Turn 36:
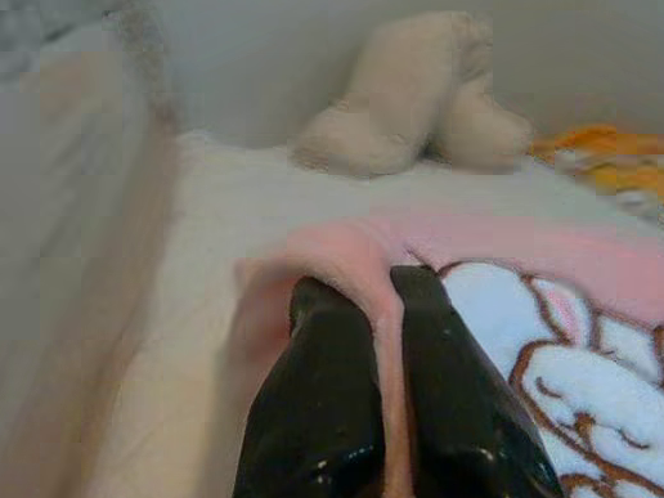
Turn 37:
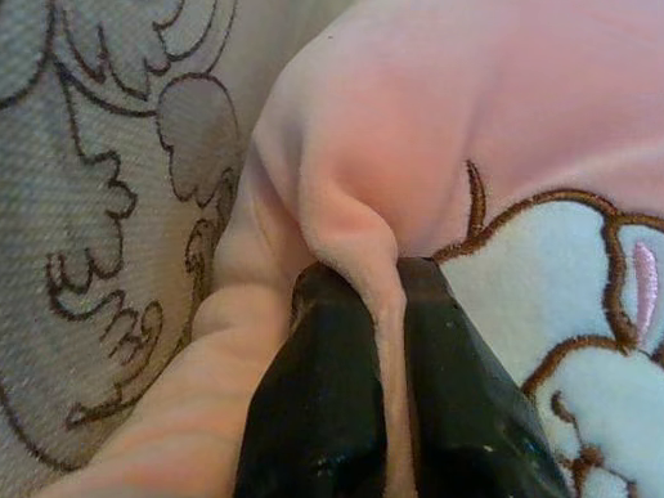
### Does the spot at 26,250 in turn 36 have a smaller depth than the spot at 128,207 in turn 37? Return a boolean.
False

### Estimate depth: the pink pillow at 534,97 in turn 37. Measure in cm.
10.3 centimetres

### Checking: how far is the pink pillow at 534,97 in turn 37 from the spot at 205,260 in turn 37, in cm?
8.8 centimetres

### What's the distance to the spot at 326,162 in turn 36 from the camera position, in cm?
96.1 centimetres

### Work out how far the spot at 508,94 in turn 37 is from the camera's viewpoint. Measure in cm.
10.4 centimetres

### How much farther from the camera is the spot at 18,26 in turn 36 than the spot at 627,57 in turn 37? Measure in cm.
28.3 centimetres

